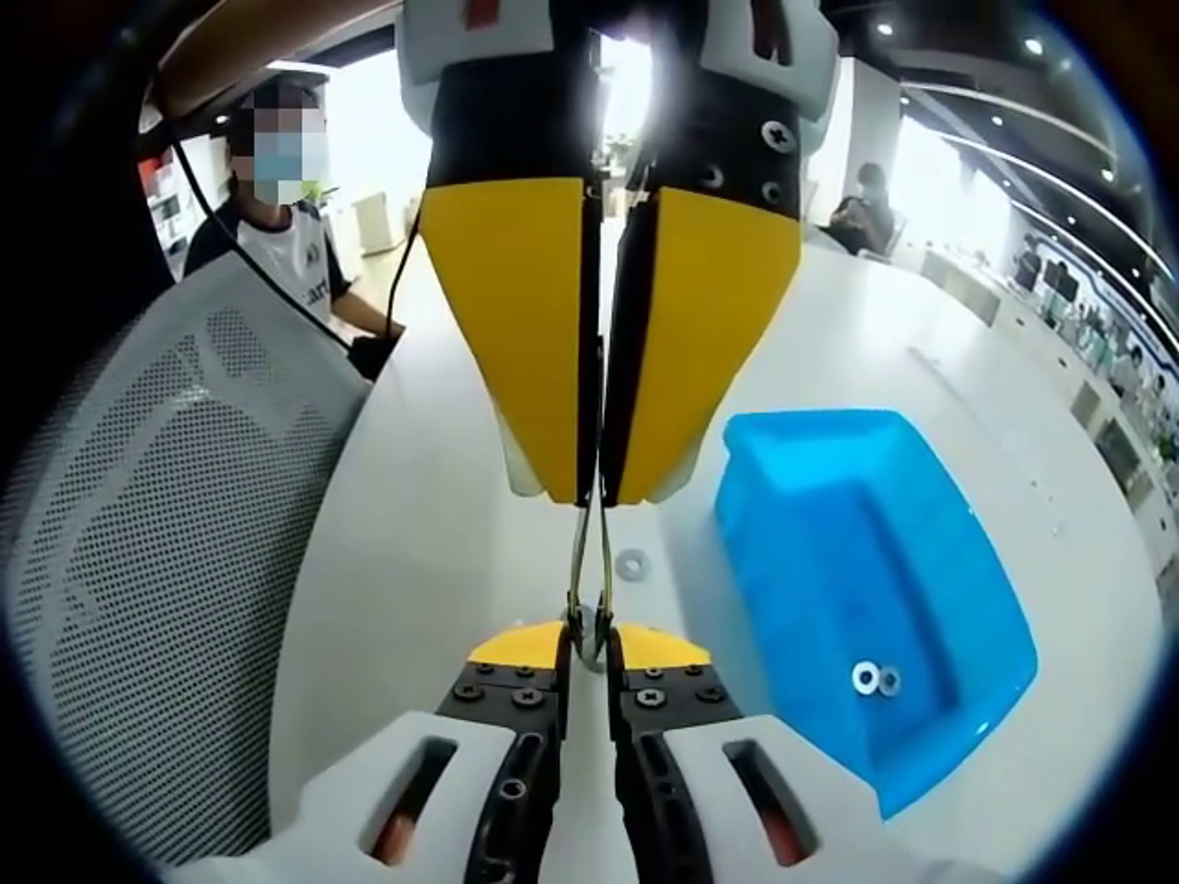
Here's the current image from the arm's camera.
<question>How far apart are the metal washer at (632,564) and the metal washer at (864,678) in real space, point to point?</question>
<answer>about 123 mm</answer>
